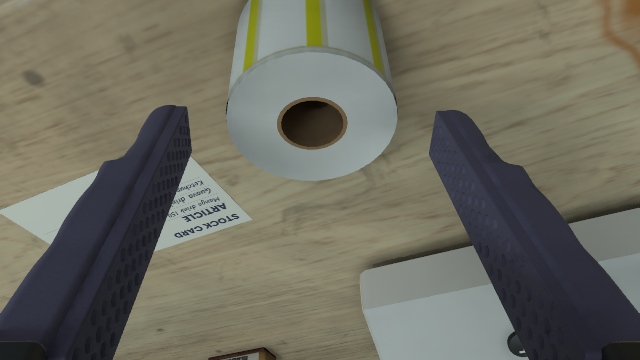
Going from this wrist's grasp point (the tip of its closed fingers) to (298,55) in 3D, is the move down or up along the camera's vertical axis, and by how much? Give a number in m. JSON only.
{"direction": "up", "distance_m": 0.022}

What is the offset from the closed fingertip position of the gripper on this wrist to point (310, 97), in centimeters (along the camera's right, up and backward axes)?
(-0.1, 1.1, 0.1)

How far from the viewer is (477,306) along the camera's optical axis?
0.30 metres

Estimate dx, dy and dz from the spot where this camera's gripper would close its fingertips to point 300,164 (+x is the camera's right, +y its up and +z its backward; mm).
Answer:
(-5, -11, -23)

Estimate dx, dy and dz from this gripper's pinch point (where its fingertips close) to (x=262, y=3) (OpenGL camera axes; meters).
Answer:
(-0.019, 0.048, -0.015)

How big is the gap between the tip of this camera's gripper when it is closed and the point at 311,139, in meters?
0.02

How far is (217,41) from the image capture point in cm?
21.1

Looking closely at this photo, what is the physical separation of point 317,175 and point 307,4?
2.51 inches

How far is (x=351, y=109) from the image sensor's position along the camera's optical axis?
0.17 metres

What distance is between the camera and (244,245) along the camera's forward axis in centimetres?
32.6

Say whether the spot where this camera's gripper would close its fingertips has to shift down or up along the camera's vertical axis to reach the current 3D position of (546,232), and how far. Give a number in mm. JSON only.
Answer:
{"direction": "down", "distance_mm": 28}

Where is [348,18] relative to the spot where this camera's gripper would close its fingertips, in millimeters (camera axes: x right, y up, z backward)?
(12, 39, -4)

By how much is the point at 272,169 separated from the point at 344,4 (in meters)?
0.07

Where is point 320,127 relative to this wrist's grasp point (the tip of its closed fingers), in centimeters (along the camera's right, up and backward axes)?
(0.3, 0.4, -2.3)

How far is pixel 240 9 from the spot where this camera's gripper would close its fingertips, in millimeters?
68

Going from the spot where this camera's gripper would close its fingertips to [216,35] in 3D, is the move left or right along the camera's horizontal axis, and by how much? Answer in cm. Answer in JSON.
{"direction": "left", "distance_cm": 4.1}

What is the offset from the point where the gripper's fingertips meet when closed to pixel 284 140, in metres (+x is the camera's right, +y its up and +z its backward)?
(-0.010, -0.002, -0.014)

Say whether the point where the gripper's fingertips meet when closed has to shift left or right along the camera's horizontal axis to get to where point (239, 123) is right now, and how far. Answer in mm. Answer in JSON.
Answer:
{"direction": "left", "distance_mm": 26}

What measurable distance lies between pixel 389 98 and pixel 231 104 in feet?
0.17

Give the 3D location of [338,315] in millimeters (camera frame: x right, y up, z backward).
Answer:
(15, -110, -406)
